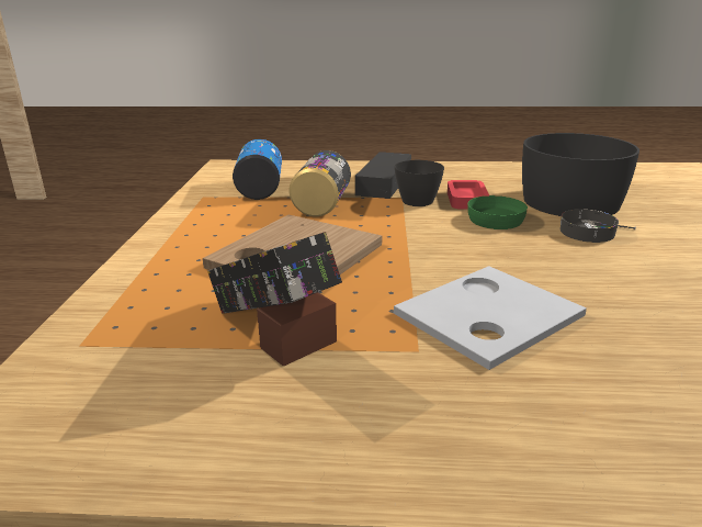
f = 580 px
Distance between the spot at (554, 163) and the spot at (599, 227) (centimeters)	11.0
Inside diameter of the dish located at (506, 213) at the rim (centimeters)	8.1
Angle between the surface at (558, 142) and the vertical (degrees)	2
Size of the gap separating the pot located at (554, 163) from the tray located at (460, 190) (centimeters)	5.5
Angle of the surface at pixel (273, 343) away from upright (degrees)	0
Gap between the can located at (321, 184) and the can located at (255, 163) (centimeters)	3.5
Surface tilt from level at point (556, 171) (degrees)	87
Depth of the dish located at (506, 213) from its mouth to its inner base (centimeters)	1.8
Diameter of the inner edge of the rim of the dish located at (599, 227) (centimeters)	7.1
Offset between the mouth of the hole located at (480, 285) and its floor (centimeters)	0.6
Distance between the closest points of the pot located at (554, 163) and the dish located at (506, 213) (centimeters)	3.5
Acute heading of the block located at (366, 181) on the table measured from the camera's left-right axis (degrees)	72
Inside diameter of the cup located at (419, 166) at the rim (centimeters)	7.5
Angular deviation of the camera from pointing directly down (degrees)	64
